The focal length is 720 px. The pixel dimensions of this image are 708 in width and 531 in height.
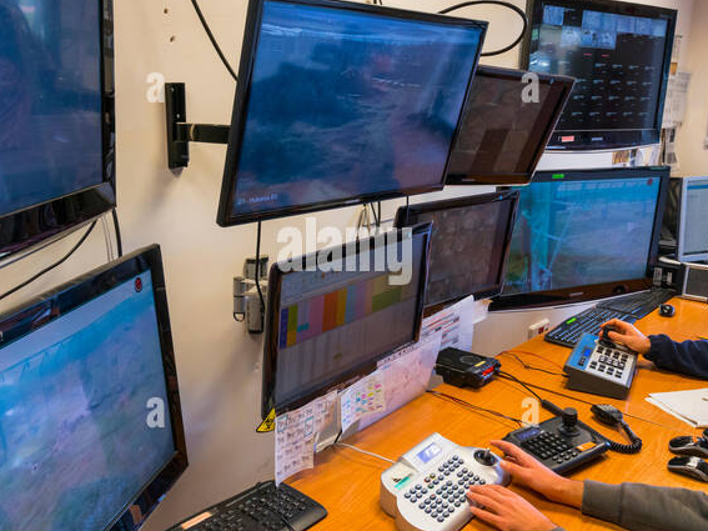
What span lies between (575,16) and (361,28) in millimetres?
1644

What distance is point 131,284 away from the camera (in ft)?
3.65

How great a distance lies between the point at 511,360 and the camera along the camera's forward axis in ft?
8.08

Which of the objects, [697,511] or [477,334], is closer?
[697,511]

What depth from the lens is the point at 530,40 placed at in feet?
8.84

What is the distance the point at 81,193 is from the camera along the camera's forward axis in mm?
1207

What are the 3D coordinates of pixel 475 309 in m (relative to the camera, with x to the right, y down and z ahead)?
(0.41, 0.16, 2.48)

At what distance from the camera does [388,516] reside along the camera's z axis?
1495 mm

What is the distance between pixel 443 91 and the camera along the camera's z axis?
1.65 meters

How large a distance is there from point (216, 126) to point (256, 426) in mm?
924

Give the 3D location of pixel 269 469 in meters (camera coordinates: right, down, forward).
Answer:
(-0.24, 0.59, 2.04)

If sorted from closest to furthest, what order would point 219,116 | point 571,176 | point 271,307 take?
point 271,307
point 219,116
point 571,176

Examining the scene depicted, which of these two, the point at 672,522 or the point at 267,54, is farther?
the point at 672,522

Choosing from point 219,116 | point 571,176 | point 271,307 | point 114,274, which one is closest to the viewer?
point 114,274

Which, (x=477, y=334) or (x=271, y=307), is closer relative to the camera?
(x=271, y=307)

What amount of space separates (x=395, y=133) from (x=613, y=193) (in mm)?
1162

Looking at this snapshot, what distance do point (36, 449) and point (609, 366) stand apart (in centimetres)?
181

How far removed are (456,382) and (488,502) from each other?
70 cm

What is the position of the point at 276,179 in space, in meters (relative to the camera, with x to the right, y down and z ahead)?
(-0.15, -0.16, 1.37)

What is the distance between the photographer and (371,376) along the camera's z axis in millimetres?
1800

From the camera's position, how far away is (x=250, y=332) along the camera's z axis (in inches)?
76.1

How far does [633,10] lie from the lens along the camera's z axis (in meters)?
2.89

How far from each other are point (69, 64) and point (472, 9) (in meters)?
1.78
